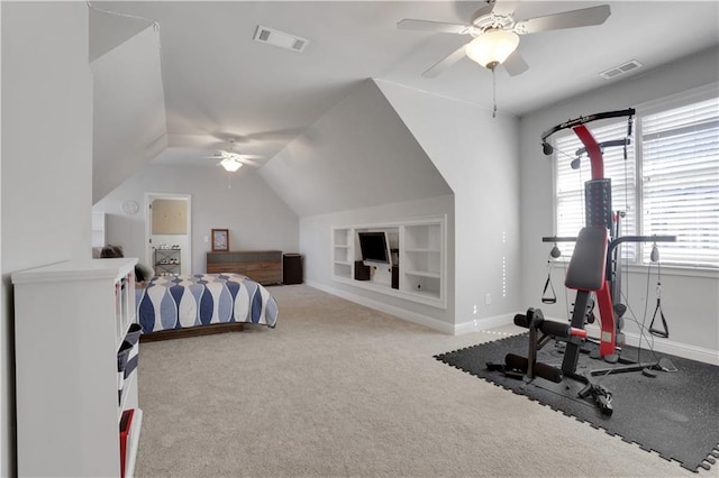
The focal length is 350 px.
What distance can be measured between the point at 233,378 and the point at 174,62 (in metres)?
2.77

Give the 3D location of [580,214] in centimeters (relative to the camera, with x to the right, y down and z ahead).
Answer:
(253, -28, 399)

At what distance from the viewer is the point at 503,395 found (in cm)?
249

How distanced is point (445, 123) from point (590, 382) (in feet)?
9.28

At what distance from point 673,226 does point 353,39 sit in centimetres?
336

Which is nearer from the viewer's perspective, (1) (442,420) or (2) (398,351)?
(1) (442,420)

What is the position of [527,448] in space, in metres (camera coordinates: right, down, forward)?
(0.90, 1.13, 1.87)

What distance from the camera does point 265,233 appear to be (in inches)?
335

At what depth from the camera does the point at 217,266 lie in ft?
25.0

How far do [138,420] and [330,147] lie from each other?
393cm

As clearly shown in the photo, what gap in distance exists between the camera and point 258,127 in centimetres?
493

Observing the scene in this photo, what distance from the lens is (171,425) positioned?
210 centimetres

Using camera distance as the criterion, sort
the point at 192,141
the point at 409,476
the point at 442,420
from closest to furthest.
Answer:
the point at 409,476 < the point at 442,420 < the point at 192,141

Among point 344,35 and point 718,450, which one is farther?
point 344,35

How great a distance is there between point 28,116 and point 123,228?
6.73m

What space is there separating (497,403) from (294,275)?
20.8 feet

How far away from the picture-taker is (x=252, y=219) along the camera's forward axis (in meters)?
8.38

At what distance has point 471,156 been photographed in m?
4.14

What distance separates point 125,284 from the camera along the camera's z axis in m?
1.77

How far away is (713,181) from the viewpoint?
3.00 m

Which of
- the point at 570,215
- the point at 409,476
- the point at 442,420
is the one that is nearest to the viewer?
the point at 409,476

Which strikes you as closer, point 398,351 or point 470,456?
point 470,456

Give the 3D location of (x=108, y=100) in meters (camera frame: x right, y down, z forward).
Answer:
(-2.17, -1.20, 3.01)
